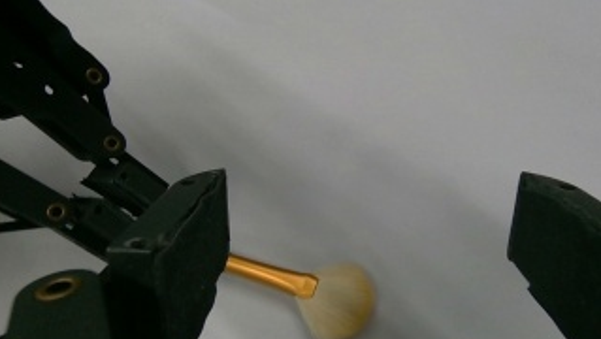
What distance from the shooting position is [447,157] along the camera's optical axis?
17.7 centimetres

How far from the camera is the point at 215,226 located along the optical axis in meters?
0.09

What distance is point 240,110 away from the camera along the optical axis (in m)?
0.22

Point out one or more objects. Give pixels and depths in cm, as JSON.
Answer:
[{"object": "brush", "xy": [336, 300], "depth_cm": 14.8}]

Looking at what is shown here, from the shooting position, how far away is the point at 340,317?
0.14m

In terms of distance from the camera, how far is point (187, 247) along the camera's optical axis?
7.3cm

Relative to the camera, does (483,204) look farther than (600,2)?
No

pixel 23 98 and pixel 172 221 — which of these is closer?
pixel 172 221

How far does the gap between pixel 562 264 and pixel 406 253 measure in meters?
0.08

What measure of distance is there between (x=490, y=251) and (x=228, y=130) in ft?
0.43

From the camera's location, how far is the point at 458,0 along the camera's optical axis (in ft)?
0.79

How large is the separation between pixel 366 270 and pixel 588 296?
90mm

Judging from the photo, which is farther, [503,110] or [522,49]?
[522,49]

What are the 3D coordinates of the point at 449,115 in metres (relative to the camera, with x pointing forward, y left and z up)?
(0.191, -0.071, 0.026)

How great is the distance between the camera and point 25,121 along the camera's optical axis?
239 mm

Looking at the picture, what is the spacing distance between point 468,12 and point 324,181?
0.466ft

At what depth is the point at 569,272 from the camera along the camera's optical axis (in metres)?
0.07

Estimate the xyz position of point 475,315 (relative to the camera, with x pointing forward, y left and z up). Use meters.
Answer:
(0.138, -0.061, -0.051)
